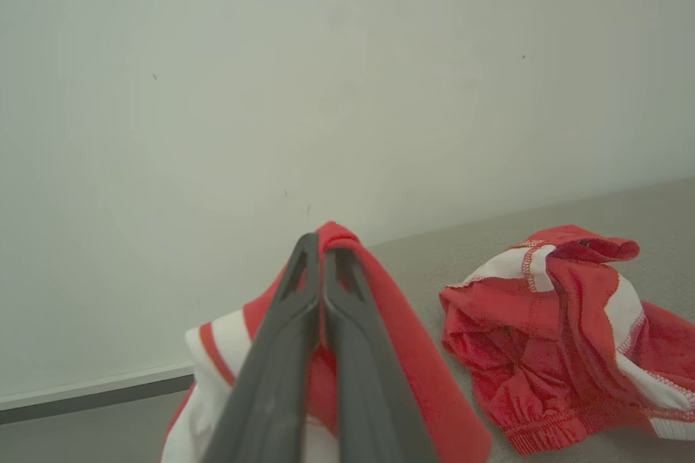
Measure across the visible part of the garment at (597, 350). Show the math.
Actual size ~ 12.4 cm
Edge pixels: (588, 231), (604, 429)
Size in pixels = sqrt((604 - 588)**2 + (429 - 231)**2) = 199 px
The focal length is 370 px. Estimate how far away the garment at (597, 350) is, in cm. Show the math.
Depth = focal length * actual size / size in pixels = 370 * 12.4 / 199 = 23.1 cm
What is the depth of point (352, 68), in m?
0.532
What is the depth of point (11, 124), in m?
0.513
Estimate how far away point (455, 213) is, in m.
0.651
